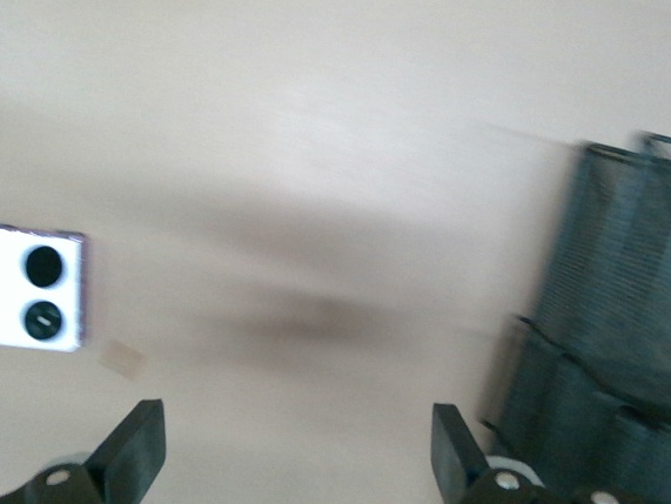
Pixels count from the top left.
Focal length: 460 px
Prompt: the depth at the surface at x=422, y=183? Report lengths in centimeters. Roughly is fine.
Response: Approx. 33 centimeters.

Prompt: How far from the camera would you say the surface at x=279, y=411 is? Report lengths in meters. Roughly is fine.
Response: Approx. 0.36 meters.

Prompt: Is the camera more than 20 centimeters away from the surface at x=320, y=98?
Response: Yes.

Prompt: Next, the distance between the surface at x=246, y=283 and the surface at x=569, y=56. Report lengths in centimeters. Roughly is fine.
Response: Approx. 28 centimeters.

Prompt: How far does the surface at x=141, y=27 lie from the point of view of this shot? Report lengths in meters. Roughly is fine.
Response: Approx. 0.31 meters.

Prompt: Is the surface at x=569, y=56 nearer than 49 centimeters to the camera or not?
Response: Yes.

